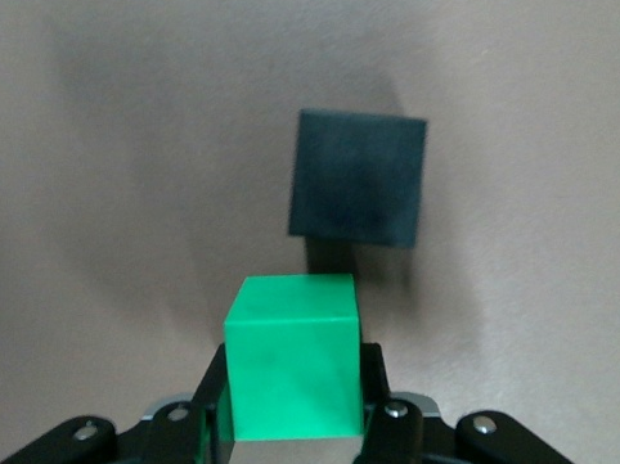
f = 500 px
Q1. If you swept your eyes down from the top edge of the picture, which of the small matte black cube near column 359, row 161 or the green cube near column 293, row 327 would you come to first?
A1. the small matte black cube

Q2. If this photo were flipped upside down, would the small matte black cube near column 359, row 161 appear above the green cube near column 293, row 327?
A2. no

